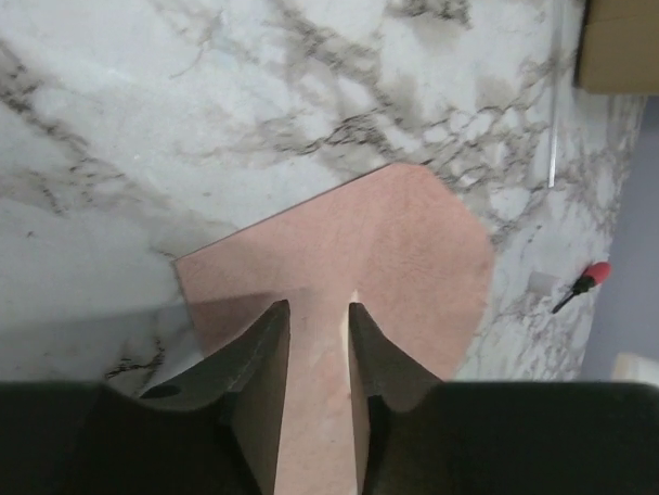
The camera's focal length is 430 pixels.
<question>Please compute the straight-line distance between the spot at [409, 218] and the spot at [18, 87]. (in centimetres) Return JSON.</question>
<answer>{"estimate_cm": 16.1}</answer>
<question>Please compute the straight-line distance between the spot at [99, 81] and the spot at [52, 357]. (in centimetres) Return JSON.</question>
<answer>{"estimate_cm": 7.1}</answer>
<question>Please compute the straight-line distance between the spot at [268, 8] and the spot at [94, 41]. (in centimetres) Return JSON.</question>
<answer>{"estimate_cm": 5.6}</answer>
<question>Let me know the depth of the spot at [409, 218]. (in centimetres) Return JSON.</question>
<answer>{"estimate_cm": 21.2}</answer>
